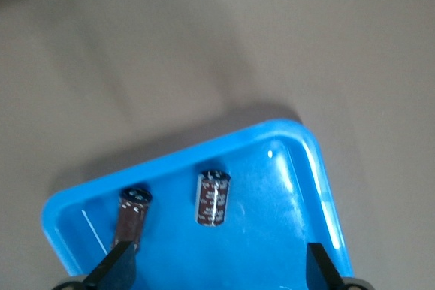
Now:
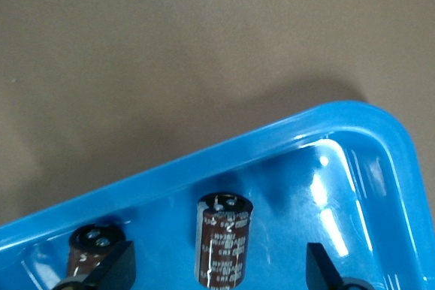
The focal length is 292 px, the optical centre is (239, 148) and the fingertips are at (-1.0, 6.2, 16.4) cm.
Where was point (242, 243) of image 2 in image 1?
[224, 199]
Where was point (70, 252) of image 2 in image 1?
[121, 201]
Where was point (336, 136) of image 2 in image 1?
[281, 138]
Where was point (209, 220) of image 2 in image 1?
[205, 184]
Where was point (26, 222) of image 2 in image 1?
[87, 185]
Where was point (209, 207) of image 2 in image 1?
[205, 177]
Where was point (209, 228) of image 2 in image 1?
[205, 188]
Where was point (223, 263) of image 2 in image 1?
[212, 209]
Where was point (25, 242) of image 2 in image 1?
[86, 198]
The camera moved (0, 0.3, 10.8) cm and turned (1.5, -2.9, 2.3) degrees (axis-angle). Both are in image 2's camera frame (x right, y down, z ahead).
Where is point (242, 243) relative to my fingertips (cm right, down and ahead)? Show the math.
Match in image 1: (224, 199)
Lens distortion: small
Corrected for the turn = (224, 199) rotated by (-1.5, 2.9, -2.3) degrees = (241, 207)
Shift in y = 207 - 243 = -36 px
Pixels from centre = 207 - 148 = 59 px
Depth = (focal length * move down - pixels from centre * move ahead) / shift = (292 * 0.3 - 59 * 10.8) / (-36) = (87.6 - 637.2) / (-36) = -549.6 / (-36) = 15.3 cm
Right of the camera = (x - centre x) * depth / focal length = (242 - 239) * 15.3 / 292 = 0.2 cm
Down from the camera = (y - centre y) * depth / focal length = (243 - 148) * 15.3 / 292 = 5.0 cm
Offset = (right, down, depth) - fingertips = (0.2, 5.0, 15.3) - (-1.0, 6.2, 16.4) = (1.2, -1.2, -1.1) cm
Between the fingers? maybe
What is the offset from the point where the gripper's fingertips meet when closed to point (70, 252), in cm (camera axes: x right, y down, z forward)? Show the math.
Match in image 1: (121, 201)
Lens distortion: small
Corrected for the turn = (121, 201) rotated by (-1.5, 2.9, -2.3) degrees = (140, 212)
Shift in x = 140 - 70 = 70 px
Pixels from centre = 140 - 239 = -99 px
Depth = (focal length * move right - pixels from centre * move ahead) / shift = (292 * 0 - (-99) * 10.8) / 70 = (0 - (-1069.2)) / 70 = 1069.2 / 70 = 15.3 cm
Right of the camera = (x - centre x) * depth / focal length = (70 - 239) * 15.3 / 292 = -8.9 cm
Down from the camera = (y - centre y) * depth / focal length = (252 - 148) * 15.3 / 292 = 5.4 cm
Offset = (right, down, depth) - fingertips = (-8.9, 5.4, 15.3) - (-1.0, 6.2, 16.4) = (-7.9, -0.8, -1.1) cm
Between the fingers? no
